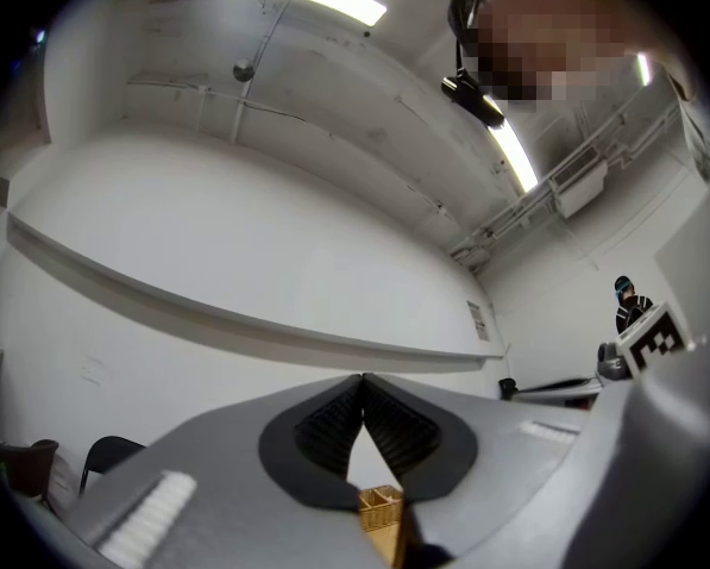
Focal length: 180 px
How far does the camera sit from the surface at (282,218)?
1.14 meters.
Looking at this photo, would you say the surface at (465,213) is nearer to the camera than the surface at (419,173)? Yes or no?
No.
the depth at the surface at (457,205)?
2.12 meters.
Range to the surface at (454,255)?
2.57 meters.
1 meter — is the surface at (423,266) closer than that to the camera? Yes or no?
No.
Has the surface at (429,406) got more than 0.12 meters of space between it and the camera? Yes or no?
No.
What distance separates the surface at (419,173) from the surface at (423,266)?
1.08 meters.
